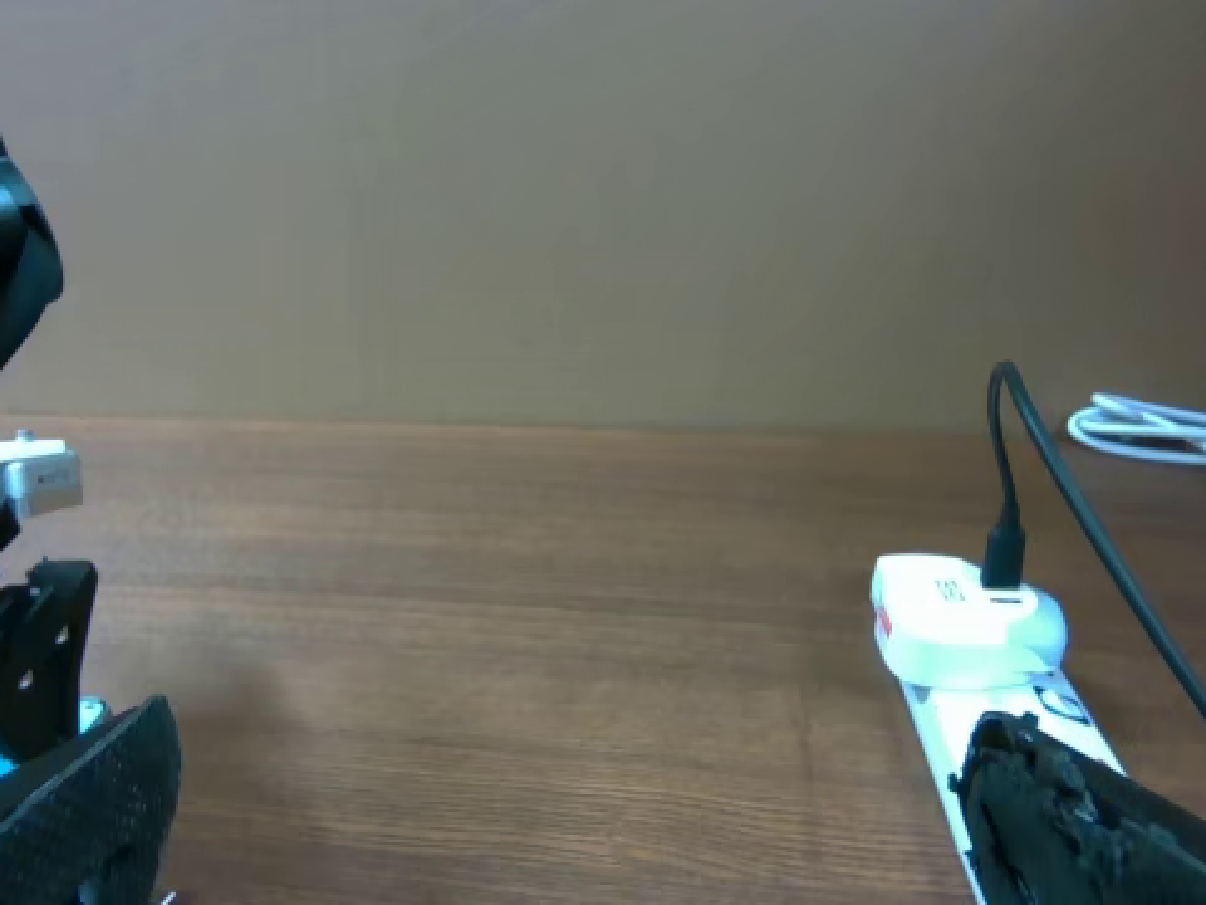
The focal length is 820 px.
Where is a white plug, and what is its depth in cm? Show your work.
Pixel: (968, 637)
Edge pixels: (878, 620), (1064, 620)
Size in the image = 1064 - 878 = 186 px
Actual size ≈ 7.3 cm
Distance from the camera = focal length · actual size / size in the image = 820 · 7.3 / 186 = 32.2 cm
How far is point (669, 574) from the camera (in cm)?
45.9
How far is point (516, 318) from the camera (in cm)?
61.9
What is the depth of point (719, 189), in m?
0.568
